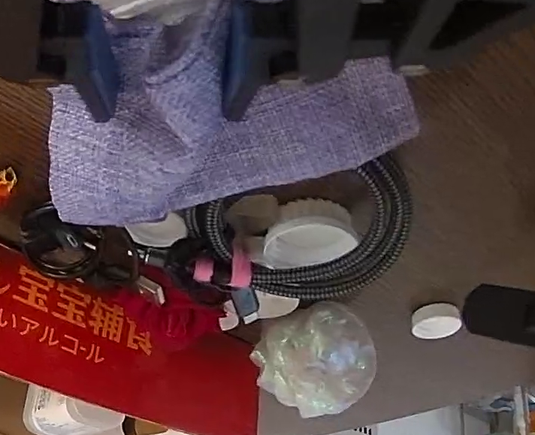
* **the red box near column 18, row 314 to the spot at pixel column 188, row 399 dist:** 11.0 cm.
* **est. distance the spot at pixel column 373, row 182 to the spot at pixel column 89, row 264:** 13.5 cm.
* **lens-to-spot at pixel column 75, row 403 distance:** 31.7 cm.
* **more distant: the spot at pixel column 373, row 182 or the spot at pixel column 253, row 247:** The spot at pixel column 253, row 247.
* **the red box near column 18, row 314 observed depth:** 24.7 cm.
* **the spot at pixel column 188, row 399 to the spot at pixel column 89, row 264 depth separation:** 5.2 cm.
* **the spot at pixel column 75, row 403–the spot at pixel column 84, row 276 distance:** 10.8 cm.
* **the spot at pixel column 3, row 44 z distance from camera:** 7.6 cm.
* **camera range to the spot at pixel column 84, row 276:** 25.9 cm.
